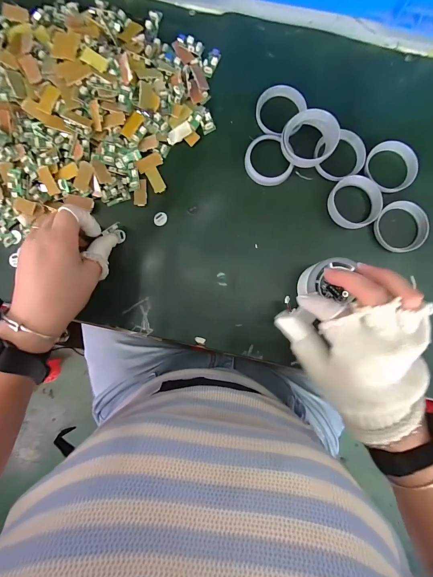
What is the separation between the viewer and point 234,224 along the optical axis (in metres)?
0.34

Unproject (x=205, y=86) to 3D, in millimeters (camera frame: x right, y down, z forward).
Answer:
(-13, -247, 343)

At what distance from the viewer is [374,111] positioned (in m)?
0.36

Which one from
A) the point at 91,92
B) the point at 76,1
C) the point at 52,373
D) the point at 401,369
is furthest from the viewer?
the point at 52,373

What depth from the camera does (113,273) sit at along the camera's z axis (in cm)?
33.8

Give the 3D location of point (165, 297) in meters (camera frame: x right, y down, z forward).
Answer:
(-0.061, 0.011, 0.334)

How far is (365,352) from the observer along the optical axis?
8.63 inches

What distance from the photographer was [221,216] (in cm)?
33.3

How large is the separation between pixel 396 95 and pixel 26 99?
17.60 inches

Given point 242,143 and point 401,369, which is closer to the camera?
point 401,369

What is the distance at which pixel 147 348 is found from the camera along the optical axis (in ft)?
1.62

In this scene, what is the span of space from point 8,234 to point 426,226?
0.49 m

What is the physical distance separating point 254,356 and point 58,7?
50.6 cm

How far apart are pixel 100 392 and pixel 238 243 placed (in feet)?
1.18

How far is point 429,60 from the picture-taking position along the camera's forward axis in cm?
34.7

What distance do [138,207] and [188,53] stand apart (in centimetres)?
20.4

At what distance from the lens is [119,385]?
0.47m

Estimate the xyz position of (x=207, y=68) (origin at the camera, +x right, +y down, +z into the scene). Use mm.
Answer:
(-11, -272, 346)

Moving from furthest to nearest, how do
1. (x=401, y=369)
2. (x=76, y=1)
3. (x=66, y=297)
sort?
(x=76, y=1), (x=66, y=297), (x=401, y=369)

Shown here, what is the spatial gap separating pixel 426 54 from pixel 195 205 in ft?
1.15

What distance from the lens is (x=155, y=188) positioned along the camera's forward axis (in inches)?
13.25

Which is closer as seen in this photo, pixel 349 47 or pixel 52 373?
pixel 349 47
